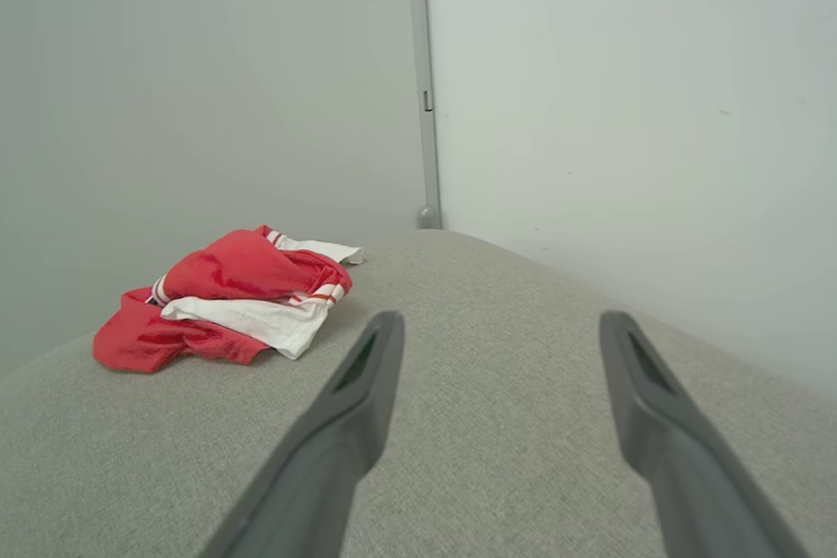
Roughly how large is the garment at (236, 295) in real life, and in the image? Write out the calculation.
True size ≈ 20.7 cm
Edges: (121, 306), (351, 286)
Apparent size = √((351 − 121)² + (306 − 286)²) = 231 px
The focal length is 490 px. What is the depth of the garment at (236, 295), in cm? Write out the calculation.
Distance from the camera = focal length × true size / apparent size = 490 × 20.7 / 231 = 43.9 cm
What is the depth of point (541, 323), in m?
0.446
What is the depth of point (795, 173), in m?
0.501
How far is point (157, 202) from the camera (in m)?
0.700
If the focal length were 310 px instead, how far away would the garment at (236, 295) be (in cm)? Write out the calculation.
Distance from the camera = focal length × true size / apparent size = 310 × 20.7 / 231 = 27.8 cm
